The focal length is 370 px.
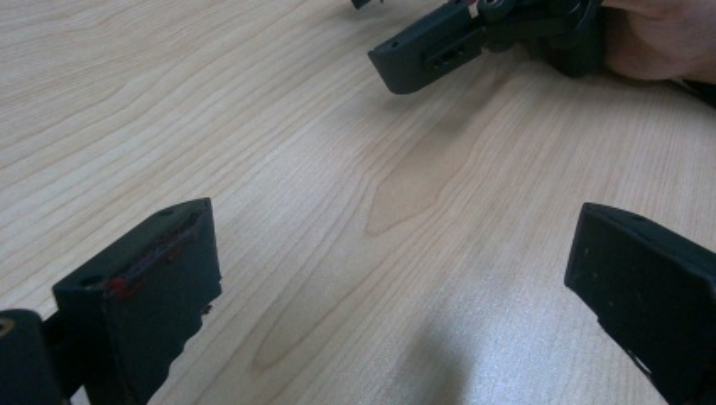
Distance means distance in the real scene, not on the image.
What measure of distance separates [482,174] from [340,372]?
4.07 inches

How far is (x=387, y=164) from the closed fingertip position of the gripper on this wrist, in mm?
51

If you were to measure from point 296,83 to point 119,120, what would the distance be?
7.9cm

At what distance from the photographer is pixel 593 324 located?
12.7cm

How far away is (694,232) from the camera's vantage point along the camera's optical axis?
0.160 m

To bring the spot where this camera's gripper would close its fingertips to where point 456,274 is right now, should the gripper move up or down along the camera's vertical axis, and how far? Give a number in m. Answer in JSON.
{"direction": "down", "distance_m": 0.019}

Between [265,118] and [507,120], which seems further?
[507,120]

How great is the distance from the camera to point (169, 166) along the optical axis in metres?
0.141

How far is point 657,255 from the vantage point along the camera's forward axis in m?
0.066

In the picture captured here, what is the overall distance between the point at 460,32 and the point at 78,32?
0.600 feet

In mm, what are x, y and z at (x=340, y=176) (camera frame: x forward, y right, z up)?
(150, -7, 10)

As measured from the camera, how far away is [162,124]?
15.3 cm

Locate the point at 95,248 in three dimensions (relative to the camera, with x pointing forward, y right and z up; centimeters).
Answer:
(11.8, -8.5, -1.5)

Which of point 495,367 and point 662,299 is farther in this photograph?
point 495,367

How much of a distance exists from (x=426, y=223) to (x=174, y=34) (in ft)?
0.533

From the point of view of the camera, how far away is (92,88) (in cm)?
15.9

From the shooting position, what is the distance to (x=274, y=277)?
0.121 meters

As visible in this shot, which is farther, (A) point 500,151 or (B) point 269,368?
(A) point 500,151

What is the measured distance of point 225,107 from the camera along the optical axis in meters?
0.164

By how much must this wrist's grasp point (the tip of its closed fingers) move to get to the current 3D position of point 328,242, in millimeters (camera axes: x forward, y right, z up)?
(19, -21, -8)

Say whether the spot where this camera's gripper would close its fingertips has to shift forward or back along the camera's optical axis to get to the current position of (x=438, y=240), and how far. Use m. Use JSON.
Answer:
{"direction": "forward", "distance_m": 0.027}

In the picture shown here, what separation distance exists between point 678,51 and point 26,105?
29.7 centimetres

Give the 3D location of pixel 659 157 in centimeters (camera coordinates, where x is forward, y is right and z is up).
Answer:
(18.7, 15.7, 2.3)

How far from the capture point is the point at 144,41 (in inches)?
7.21

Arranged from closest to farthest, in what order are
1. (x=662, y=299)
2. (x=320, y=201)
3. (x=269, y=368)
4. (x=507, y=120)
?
(x=662, y=299) → (x=269, y=368) → (x=320, y=201) → (x=507, y=120)

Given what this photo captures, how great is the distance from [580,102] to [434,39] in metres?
0.121

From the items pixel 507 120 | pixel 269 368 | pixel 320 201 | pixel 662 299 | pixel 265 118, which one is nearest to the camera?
pixel 662 299
